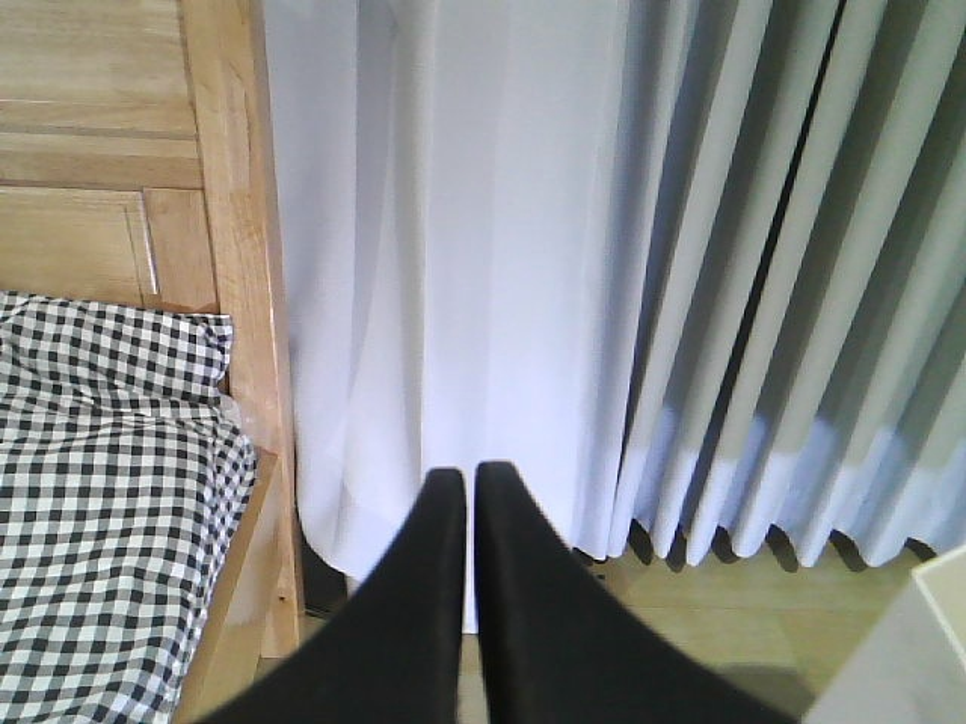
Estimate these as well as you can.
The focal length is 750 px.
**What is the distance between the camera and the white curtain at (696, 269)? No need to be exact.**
The photo places the white curtain at (696, 269) at a depth of 1065 mm.

